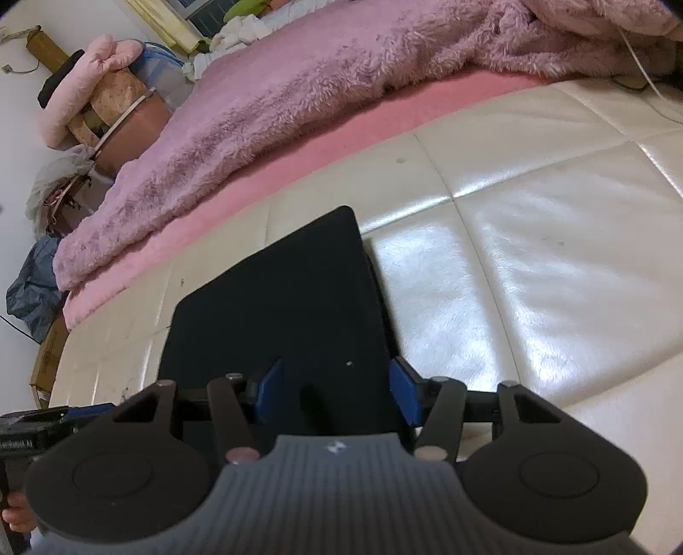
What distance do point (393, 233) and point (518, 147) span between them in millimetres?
143

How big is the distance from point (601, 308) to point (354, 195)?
0.238 meters

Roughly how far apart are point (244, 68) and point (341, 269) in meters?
1.095

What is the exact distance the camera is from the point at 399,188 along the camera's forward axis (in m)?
0.279

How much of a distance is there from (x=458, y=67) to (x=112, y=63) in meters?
1.969

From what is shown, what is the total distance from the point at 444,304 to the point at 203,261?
316 mm

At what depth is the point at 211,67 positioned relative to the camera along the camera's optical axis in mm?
1499

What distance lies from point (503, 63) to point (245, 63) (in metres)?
1.134

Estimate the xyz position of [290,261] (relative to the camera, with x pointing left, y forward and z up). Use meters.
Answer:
(0.037, 0.245, 0.020)

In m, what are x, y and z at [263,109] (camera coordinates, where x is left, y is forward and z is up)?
(0.104, 0.395, 0.251)

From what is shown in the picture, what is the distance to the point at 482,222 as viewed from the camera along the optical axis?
21.6 cm

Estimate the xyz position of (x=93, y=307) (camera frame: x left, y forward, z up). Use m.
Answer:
(0.594, 0.613, -0.048)

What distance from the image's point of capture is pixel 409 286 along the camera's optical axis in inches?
8.71

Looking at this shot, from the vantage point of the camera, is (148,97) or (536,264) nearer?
(536,264)

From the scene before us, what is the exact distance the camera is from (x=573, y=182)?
0.188m

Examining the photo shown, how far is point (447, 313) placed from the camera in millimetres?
197

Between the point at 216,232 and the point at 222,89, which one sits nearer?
the point at 216,232

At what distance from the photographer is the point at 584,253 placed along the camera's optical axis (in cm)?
16.3

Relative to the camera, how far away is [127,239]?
527mm

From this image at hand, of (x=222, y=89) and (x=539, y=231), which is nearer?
(x=539, y=231)

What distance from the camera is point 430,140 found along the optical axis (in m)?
0.297

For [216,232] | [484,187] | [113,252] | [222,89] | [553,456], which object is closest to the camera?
[553,456]

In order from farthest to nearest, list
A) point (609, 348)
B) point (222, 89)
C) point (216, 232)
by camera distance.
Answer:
point (222, 89) → point (216, 232) → point (609, 348)
